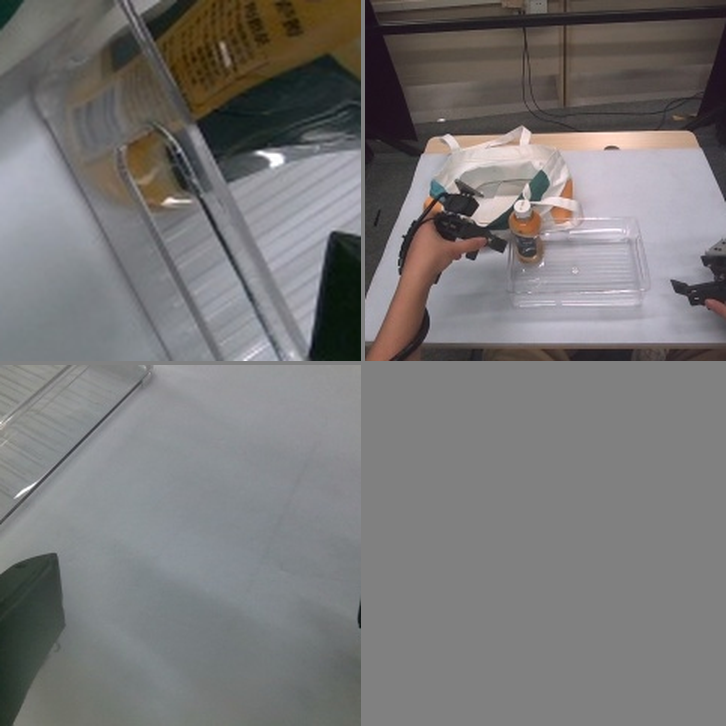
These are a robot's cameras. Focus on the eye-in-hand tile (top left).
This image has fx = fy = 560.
From the camera's viewpoint, is the surface at (32, 323) closer in than the surface at (354, 37)? (Y/N)
N.
distance camera the surface at (232, 24)
0.115 metres.
Distance from the bottle at (315, 32) to the surface at (317, 357)?
0.054 metres.
The surface at (240, 55) is how far from the camera?
0.116 metres.
Estimate the distance from the camera to the bottle at (315, 32).
0.100 metres.
